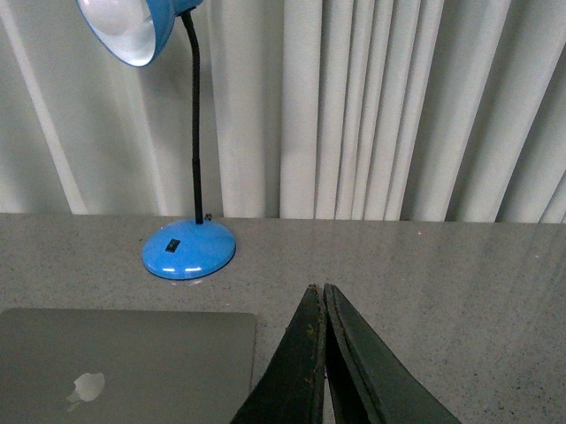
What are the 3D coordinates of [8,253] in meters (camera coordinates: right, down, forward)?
(-0.424, 0.058, 0.536)

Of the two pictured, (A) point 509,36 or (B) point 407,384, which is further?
(A) point 509,36

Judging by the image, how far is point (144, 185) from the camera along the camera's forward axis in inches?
25.62

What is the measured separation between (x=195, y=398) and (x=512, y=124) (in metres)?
0.568

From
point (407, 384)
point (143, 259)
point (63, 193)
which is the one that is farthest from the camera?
point (63, 193)

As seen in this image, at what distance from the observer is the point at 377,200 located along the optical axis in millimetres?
611

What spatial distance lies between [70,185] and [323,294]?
0.639 meters

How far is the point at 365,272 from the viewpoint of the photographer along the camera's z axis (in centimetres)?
50.6

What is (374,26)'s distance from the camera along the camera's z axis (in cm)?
45.6

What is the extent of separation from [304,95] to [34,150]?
1.558 ft

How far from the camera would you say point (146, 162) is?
0.594 meters

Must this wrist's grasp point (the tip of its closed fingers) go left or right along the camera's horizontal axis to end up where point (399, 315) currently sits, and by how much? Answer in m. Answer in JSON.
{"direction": "right", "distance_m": 0.136}

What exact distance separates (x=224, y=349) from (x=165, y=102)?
0.372 m

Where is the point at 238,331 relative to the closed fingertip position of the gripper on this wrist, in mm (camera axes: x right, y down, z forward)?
(-60, 110, 302)

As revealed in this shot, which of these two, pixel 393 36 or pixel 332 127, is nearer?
pixel 393 36

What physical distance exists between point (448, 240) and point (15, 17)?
701 millimetres

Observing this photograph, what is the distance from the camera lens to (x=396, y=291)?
0.472m

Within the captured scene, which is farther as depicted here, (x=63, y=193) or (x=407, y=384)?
(x=63, y=193)

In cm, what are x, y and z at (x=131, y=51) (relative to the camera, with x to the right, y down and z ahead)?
(-16.4, -17.8, 37.6)

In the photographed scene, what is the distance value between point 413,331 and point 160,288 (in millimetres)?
327

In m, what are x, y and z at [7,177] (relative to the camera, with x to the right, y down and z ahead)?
(-0.483, -0.069, 0.610)

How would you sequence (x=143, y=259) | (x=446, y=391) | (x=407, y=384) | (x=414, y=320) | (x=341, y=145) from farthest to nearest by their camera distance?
(x=341, y=145) > (x=143, y=259) > (x=414, y=320) > (x=446, y=391) > (x=407, y=384)

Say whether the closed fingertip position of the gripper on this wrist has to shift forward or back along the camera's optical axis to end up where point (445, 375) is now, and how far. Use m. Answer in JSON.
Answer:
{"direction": "forward", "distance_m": 0.263}

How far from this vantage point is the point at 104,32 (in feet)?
1.156

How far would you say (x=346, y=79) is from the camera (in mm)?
490

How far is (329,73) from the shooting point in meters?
0.488

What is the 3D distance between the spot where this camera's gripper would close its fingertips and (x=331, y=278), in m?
0.403
